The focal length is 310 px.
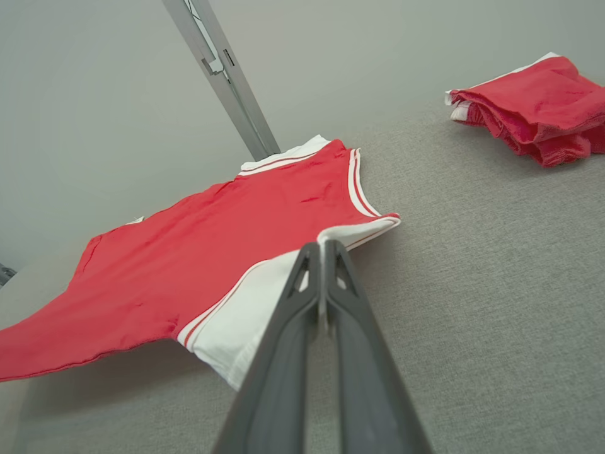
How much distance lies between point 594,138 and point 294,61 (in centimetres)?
58.3

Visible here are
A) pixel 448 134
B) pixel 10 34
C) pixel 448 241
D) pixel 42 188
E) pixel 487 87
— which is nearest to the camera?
pixel 448 241

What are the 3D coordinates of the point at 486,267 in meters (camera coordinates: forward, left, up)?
(0.233, -0.141, -0.031)

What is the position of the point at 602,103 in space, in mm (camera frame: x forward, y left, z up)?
(232, -240, 99)

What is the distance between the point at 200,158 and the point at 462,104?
66.6cm

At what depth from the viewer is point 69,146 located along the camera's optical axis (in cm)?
79.2

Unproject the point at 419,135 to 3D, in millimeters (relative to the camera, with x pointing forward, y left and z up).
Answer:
(391, -149, 116)

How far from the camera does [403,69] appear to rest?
0.697 metres

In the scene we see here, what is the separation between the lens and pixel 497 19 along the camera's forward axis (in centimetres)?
63.2

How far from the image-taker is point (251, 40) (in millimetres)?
653

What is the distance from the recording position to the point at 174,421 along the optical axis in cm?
24.5

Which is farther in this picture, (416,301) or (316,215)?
(316,215)

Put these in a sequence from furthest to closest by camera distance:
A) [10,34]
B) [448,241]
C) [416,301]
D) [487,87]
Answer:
[10,34], [487,87], [448,241], [416,301]

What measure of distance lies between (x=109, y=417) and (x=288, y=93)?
2.217ft

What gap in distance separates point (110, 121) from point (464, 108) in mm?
781

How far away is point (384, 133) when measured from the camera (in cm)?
43.3

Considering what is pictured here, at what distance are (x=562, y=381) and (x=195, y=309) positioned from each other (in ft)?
0.856

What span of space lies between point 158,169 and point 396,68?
0.651 meters

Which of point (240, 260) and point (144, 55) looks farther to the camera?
point (144, 55)

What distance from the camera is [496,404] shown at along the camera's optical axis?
0.583 feet

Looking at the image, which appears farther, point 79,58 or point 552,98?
point 79,58

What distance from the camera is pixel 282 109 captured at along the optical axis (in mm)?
751

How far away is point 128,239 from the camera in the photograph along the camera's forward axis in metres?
0.453
